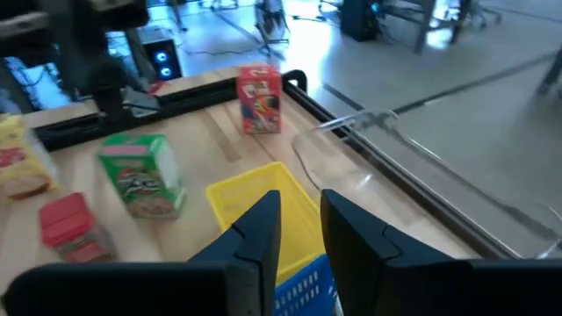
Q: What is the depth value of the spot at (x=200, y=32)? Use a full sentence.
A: From the lens, the spot at (x=200, y=32) is about 11.3 feet away.
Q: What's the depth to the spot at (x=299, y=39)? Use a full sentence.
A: In this image, the depth of the spot at (x=299, y=39) is roughly 10.8 feet.
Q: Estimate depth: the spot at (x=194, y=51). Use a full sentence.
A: Measured from the camera, the spot at (x=194, y=51) is 9.8 feet away.
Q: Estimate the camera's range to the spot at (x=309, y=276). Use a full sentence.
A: The spot at (x=309, y=276) is at a depth of 0.9 feet.
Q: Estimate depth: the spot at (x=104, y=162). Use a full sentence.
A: The distance from the camera to the spot at (x=104, y=162) is 1.1 feet.
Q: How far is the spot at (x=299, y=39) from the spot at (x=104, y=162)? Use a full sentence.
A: The Euclidean distance from the spot at (x=299, y=39) to the spot at (x=104, y=162) measures 10.8 feet.
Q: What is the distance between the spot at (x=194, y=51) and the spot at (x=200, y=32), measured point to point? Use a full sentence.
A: The real-world distance between the spot at (x=194, y=51) and the spot at (x=200, y=32) is approximately 2.1 feet.
